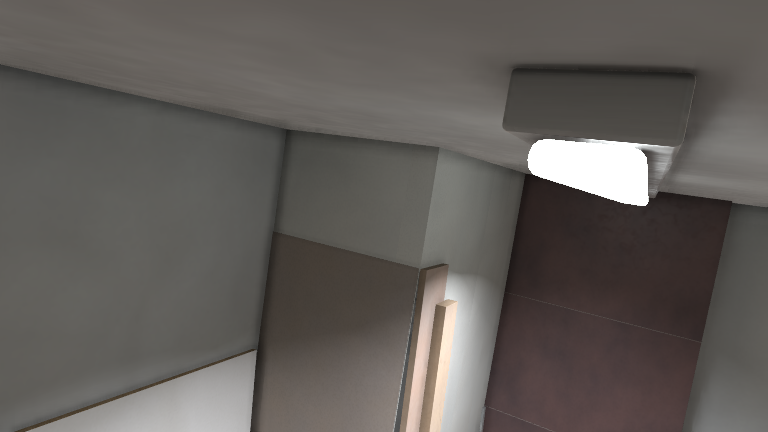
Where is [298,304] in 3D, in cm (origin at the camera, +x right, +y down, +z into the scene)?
(-24.3, 25.2, 135.9)

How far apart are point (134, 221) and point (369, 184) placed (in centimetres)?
55.2

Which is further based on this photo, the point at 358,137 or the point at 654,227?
the point at 654,227

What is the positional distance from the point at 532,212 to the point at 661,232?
18.07 inches

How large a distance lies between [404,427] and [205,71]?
3.299ft

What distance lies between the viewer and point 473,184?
141.5 centimetres

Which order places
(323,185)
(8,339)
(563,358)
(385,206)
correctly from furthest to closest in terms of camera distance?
(563,358), (323,185), (385,206), (8,339)

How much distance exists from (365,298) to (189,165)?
54.2 cm

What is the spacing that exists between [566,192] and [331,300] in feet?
3.55

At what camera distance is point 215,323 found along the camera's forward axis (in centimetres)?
127.2

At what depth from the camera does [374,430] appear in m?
1.24

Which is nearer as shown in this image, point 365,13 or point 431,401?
point 365,13

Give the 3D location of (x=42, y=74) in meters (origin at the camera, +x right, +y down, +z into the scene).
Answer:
(-0.588, -0.243, 0.823)

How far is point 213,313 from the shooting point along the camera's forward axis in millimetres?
1259

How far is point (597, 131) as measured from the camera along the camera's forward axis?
27.5 cm

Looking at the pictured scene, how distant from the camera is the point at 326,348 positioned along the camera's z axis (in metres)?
1.31

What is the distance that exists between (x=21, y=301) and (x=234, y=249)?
498mm

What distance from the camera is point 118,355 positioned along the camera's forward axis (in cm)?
104.2

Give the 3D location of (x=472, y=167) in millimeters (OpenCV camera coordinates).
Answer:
(256, -140, 1381)

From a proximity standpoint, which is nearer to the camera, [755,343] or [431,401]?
[431,401]

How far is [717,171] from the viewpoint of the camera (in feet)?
2.43

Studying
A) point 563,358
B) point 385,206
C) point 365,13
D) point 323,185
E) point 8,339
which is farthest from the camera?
point 563,358

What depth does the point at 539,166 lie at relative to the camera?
12.06 inches
